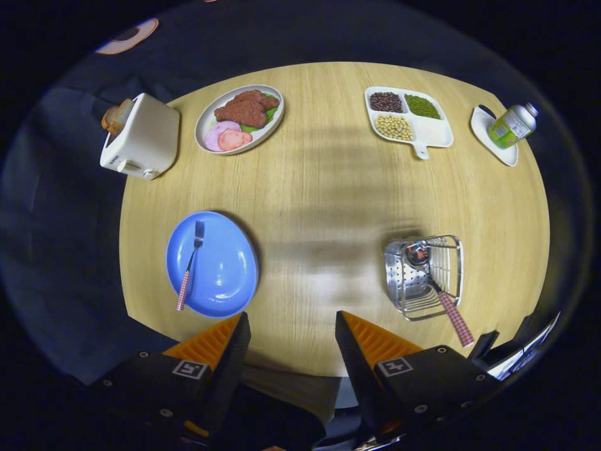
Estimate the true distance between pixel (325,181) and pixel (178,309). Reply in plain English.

A straight line from pixel (325,181) to pixel (178,309) would be 14.7 in long.

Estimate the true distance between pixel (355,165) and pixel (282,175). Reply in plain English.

A straight line from pixel (355,165) to pixel (282,175) would be 4.7 in long.

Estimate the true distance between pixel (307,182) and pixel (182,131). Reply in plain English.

A straight line from pixel (307,182) to pixel (182,131) would be 14.9 in long.

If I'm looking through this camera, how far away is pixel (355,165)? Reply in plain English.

Pixel (355,165) appears at a camera distance of 12.0 in.

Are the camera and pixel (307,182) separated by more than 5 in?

yes

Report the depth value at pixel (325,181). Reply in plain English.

From the lens, pixel (325,181) is about 12.3 in away.

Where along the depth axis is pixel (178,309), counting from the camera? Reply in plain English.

The distance between the lens and pixel (178,309) is 12.1 in.

